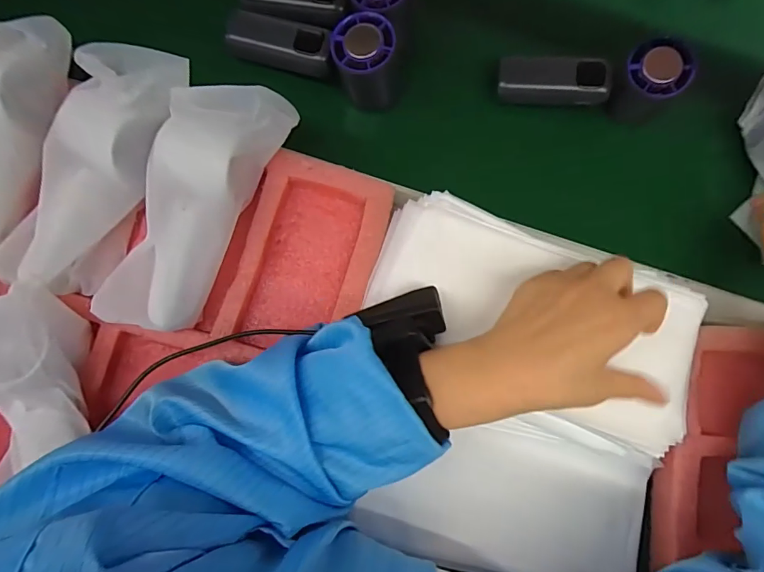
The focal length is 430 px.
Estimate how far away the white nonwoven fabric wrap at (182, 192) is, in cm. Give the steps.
Endpoints: (243, 85), (150, 329)
Physical span ≈ 18.8 cm
Apparent span = √((243 - 150)² + (329 - 85)²) = 261 px
Distance = focal length × physical span / apparent span = 430 × 18.8 / 261 = 31.0 cm
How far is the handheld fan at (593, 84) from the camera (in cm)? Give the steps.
Endpoints: (498, 97), (695, 73)
Physical span ≈ 17.1 cm
Apparent span = √((695 - 498)² + (97 - 73)²) = 198 px
Distance = focal length × physical span / apparent span = 430 × 17.1 / 198 = 37.1 cm
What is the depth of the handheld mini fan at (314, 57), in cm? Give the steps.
Endpoints: (226, 44), (397, 46)
Physical span ≈ 14.7 cm
Apparent span = √((397 - 226)² + (46 - 44)²) = 171 px
Distance = focal length × physical span / apparent span = 430 × 14.7 / 171 = 37.0 cm
